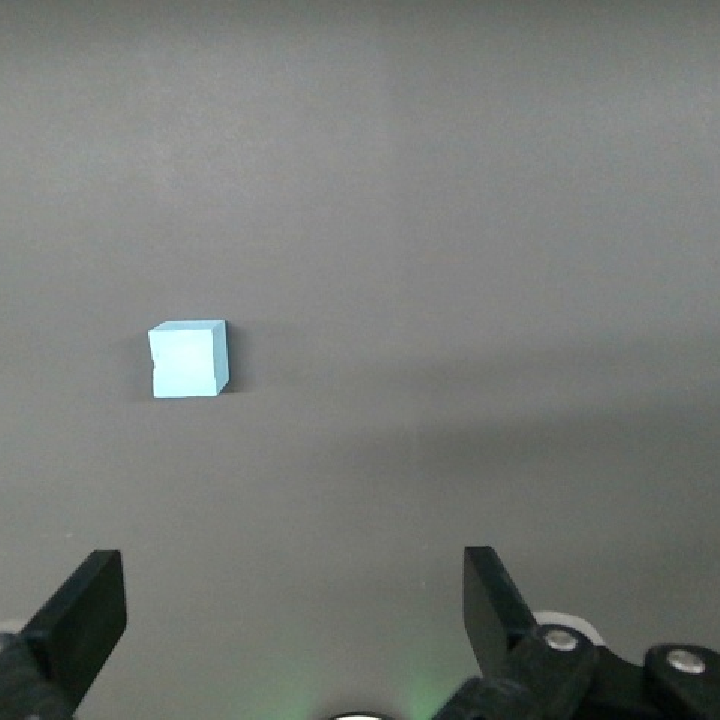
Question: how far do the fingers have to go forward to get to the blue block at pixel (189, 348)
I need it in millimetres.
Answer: 360 millimetres or so.

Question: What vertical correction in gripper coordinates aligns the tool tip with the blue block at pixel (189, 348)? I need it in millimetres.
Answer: Move 47 millimetres up.

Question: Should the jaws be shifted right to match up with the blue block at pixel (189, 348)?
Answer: No.

